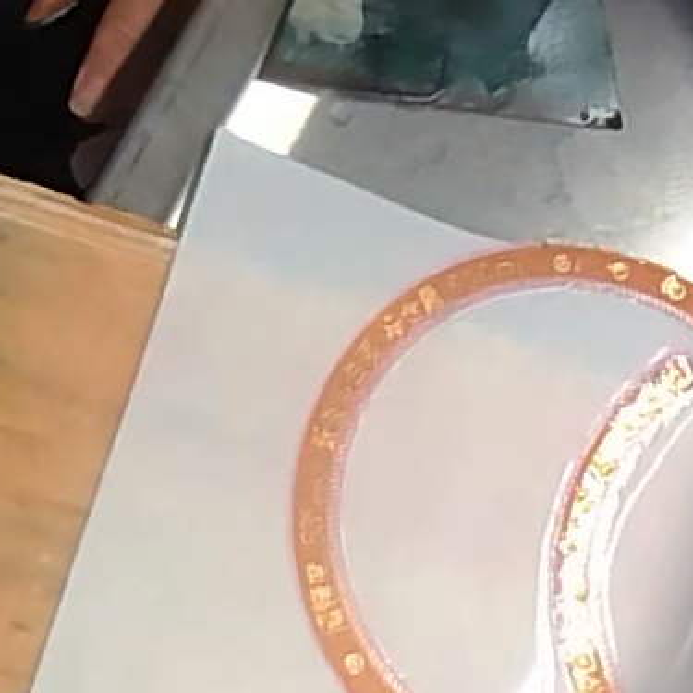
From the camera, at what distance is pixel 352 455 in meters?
0.294

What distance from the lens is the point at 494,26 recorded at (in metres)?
0.312

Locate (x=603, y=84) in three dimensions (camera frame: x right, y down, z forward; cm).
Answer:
(7.2, -7.4, 31.8)

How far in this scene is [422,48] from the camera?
1.017 feet

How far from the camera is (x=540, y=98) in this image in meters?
0.315

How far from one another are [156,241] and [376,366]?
0.218 feet

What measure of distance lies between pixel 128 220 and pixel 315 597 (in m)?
0.108

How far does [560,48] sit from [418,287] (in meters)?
0.081

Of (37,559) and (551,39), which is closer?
(37,559)

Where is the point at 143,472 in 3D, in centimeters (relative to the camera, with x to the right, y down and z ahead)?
(-5.2, 3.2, 29.1)

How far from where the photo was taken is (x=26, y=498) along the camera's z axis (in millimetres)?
289

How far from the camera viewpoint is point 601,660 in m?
0.290

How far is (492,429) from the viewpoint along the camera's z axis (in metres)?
0.295

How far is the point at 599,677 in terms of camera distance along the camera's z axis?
0.290 metres

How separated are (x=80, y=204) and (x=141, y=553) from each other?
9.2 cm

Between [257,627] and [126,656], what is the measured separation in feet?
0.108

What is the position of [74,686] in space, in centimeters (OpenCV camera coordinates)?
(-6.6, 8.2, 28.3)

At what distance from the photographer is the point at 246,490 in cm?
29.2

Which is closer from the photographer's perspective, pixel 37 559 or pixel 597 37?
pixel 37 559

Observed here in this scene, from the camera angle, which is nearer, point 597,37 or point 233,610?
point 233,610

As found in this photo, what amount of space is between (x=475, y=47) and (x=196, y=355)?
115mm
